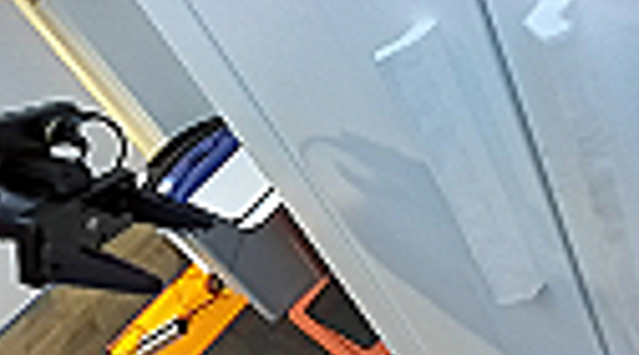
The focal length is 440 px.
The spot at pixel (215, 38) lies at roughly 0.400 meters from the camera.
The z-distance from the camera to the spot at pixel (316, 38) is 0.296 meters.
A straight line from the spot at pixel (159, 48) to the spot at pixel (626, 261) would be 1.769 meters long.
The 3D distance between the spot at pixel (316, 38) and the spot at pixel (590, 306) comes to 0.254 meters.
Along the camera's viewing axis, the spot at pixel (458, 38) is 0.216 meters out.
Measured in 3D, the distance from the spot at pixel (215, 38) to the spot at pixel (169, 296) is 1.981 meters.
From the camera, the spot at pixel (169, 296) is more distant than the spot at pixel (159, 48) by 0.416 meters.
